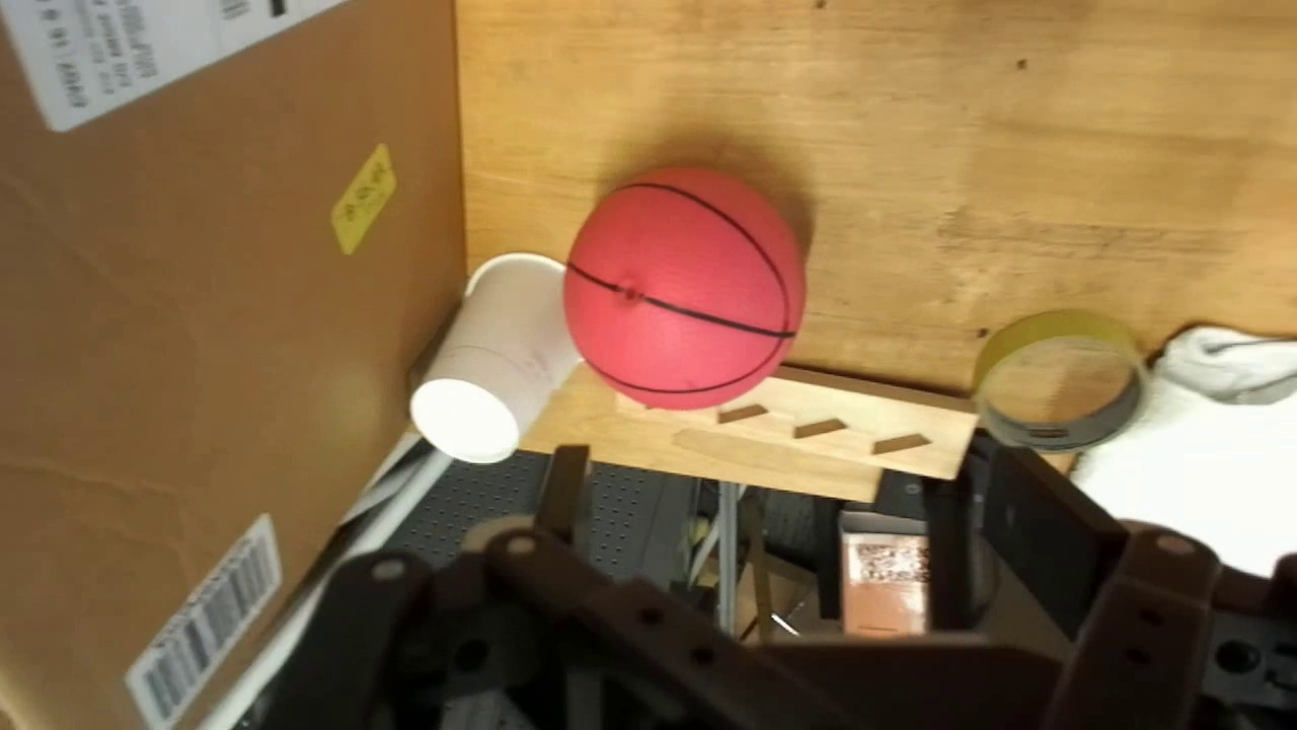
The span of the white cup at x=496, y=356 from edge to edge is 0.072m.
The physical length of the white cup at x=496, y=356 comes to roughly 0.131m.
Judging by eye, the slotted wooden board at x=850, y=421 is 0.446m from the camera.
